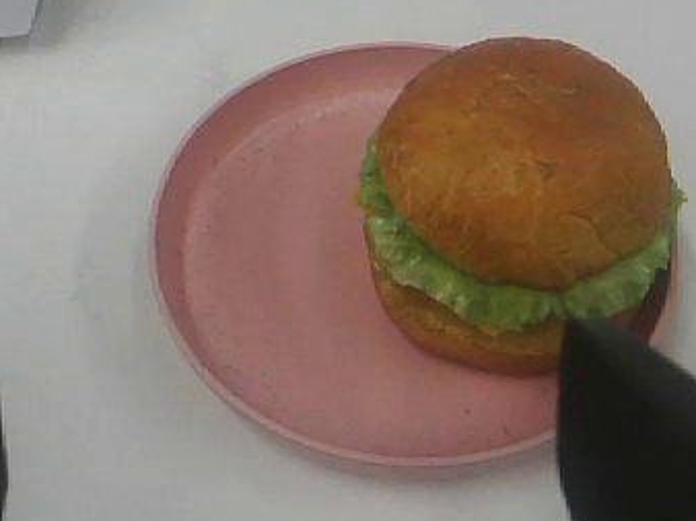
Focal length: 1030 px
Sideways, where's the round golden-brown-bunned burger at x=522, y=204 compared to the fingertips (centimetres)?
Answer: 9.0 centimetres to the right to line up with the round golden-brown-bunned burger at x=522, y=204.
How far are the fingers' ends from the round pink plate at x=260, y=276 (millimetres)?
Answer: Around 304 millimetres, I'd say.
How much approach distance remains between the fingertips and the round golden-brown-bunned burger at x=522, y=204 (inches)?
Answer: Approx. 8.0 inches.
